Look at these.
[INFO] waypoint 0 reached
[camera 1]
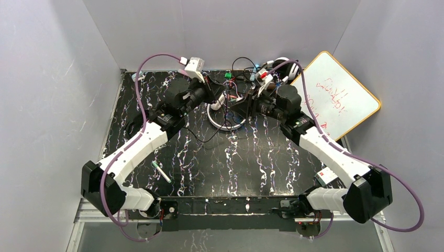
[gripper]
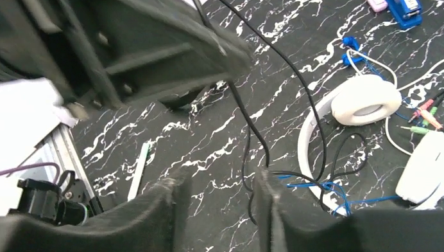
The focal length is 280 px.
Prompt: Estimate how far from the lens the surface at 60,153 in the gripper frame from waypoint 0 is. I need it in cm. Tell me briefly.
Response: 70.3 centimetres.

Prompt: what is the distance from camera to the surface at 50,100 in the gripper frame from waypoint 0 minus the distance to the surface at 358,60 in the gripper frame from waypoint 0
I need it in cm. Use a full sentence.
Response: The surface at 50,100 in the gripper frame from waypoint 0 is farther by 23.5 centimetres.

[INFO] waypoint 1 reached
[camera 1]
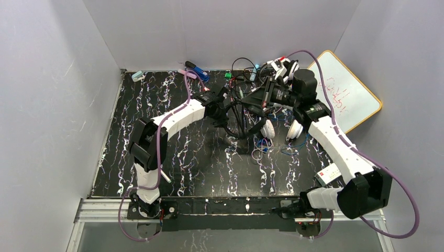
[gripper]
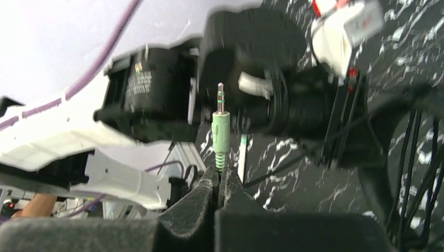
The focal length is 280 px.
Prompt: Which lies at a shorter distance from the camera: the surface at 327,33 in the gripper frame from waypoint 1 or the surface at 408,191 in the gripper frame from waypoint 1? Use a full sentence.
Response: The surface at 327,33 in the gripper frame from waypoint 1 is closer.

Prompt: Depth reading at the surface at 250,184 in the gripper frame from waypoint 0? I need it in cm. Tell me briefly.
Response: It's about 45.0 centimetres away.

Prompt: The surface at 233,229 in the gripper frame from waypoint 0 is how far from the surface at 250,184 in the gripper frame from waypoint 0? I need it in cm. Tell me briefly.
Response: Somewhere around 7.5 centimetres.

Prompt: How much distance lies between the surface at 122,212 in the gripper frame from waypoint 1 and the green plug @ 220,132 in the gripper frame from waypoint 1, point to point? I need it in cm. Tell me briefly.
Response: Approximately 108.6 centimetres.

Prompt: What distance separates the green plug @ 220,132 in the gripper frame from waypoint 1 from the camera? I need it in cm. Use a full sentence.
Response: The camera is 13.5 centimetres from the green plug @ 220,132 in the gripper frame from waypoint 1.

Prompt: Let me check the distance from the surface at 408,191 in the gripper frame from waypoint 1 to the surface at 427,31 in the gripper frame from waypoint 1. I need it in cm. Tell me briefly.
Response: About 23.1 centimetres apart.

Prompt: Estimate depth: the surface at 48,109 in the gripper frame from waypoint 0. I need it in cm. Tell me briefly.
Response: Somewhere near 71.7 centimetres.

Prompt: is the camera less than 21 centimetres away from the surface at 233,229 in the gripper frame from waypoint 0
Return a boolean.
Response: False

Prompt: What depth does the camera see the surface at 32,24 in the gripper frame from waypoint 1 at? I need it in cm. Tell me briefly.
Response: Estimated at 62.6 centimetres.

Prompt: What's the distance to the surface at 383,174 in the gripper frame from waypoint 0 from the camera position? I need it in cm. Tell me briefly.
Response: Its depth is about 37.3 centimetres.

